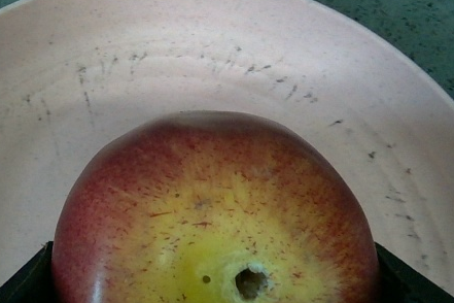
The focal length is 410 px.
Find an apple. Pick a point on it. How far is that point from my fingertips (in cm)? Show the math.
Where the fingertips would meet: at (205, 258), depth ≈ 10.2 cm
Apple: at (216, 263), depth ≈ 7.4 cm
Ahead = object depth - fingertip depth = 7.4 - 10.2 = -2.8 cm
Right of the fingertips ≈ 0.0 cm
Down from the fingertips ≈ -0.5 cm
Distance = √(ahead² + right² + down²) = √((-2.8)² + 0.0² + (-0.5)²) = 2.8 cm
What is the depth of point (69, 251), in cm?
8.2
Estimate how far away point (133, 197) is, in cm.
7.9
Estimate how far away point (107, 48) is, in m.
0.159
